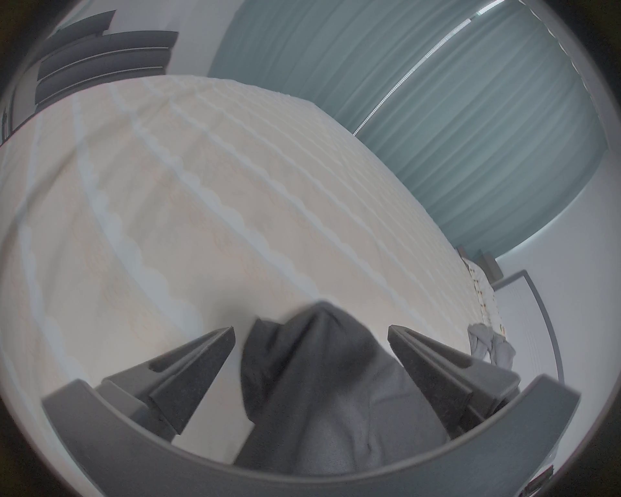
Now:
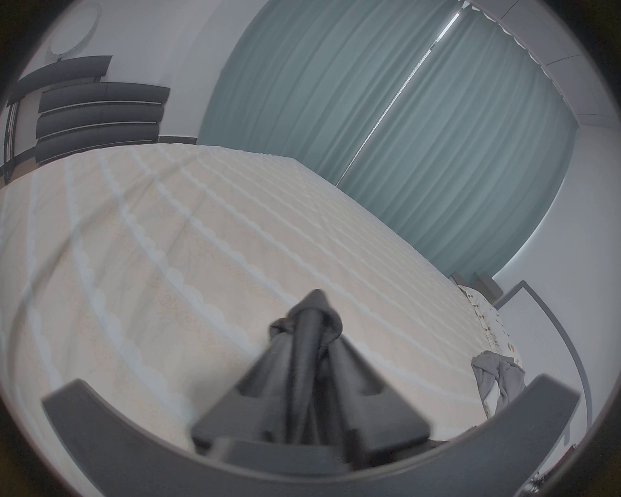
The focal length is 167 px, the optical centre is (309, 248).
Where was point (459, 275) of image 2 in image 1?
[464, 249]
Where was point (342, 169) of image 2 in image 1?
[360, 120]
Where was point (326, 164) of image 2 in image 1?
[345, 113]
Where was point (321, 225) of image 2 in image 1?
[341, 163]
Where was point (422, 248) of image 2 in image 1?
[434, 214]
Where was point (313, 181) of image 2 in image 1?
[331, 125]
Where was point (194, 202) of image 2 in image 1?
[212, 121]
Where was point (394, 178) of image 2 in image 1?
[416, 137]
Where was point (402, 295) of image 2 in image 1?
[415, 246]
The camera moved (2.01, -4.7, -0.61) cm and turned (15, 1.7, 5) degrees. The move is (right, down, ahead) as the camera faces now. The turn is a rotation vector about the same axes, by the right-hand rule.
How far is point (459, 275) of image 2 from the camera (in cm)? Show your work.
Match in image 1: (464, 249)
Lens distortion: too large to triangulate
Depth ~ 120.3 cm
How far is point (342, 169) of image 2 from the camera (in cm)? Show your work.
Match in image 1: (360, 120)
Lens distortion: too large to triangulate
Depth ~ 116.3 cm
